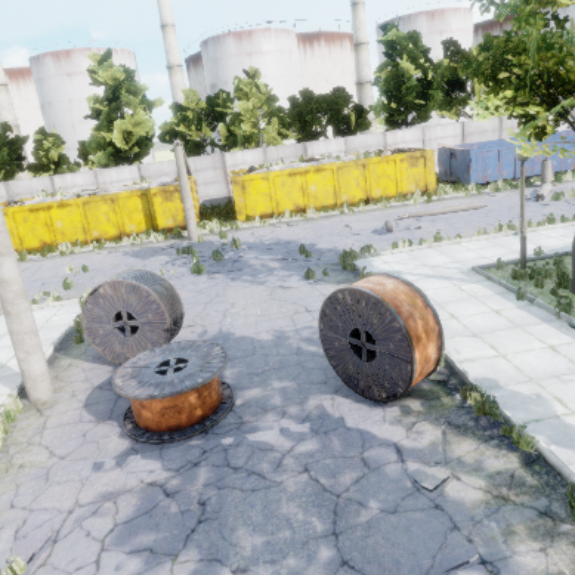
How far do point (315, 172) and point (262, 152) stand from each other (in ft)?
25.4

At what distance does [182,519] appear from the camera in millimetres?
6551

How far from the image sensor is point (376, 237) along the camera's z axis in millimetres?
19598

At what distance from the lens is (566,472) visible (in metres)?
6.27

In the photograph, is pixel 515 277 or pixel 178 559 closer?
pixel 178 559

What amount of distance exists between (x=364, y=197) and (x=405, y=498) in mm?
22253

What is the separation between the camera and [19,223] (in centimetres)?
2515

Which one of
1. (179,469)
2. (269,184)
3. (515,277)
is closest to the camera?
(179,469)

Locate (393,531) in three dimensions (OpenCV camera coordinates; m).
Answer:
(1.28, 2.89, 5.95)

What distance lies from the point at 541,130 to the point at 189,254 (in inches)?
571

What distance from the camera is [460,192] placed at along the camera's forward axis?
2698 centimetres

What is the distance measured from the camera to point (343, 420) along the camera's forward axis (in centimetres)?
812

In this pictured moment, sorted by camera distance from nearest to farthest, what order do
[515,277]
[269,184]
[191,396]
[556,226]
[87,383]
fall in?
1. [191,396]
2. [87,383]
3. [515,277]
4. [556,226]
5. [269,184]

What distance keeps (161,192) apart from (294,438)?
2047 centimetres

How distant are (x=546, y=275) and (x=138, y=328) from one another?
10659 millimetres

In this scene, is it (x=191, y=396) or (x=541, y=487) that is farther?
(x=191, y=396)

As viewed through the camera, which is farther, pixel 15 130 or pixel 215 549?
pixel 15 130

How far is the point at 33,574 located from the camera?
605 centimetres

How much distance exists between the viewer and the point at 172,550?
240 inches

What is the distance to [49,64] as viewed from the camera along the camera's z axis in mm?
55173

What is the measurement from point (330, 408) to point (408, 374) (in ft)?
5.22

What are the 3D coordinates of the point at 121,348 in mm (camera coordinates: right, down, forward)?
(-3765, 1334, 10937)

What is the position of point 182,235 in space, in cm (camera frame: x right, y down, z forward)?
(-546, -278, 2453)
